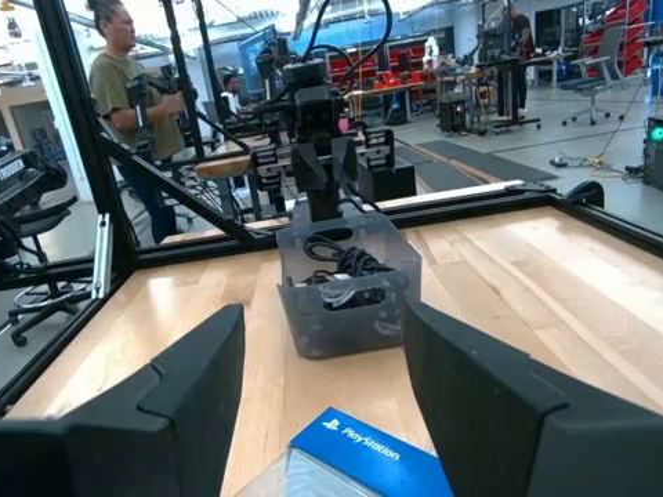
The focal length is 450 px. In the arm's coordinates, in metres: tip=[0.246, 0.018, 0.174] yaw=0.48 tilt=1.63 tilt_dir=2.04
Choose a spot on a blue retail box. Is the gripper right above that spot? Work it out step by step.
Blue retail box: at (347, 460)
Where the gripper would land: below the image
Offset right in the image ~ -0.002 m
Offset up in the image ~ 0.080 m
Image right, in the arm's axes = (cos(yaw), sin(yaw)) = (cos(0.48), sin(0.48)) = (0.887, 0.462)
Image up, in the arm's axes = (-sin(yaw), cos(yaw)) = (-0.462, 0.887)
Move = offset right * image right + offset up * image up = -0.002 * (0.887, 0.462) + 0.080 * (-0.462, 0.887) = (-0.039, 0.070) m
Target = tip + move = (0.246, 0.018) + (-0.039, 0.070) = (0.207, 0.088) m
Length of the move = sqrt((-0.039)**2 + 0.070**2) = 0.080 m
Lined up (within 0.02 m)? 0.080 >= 0.02, so no
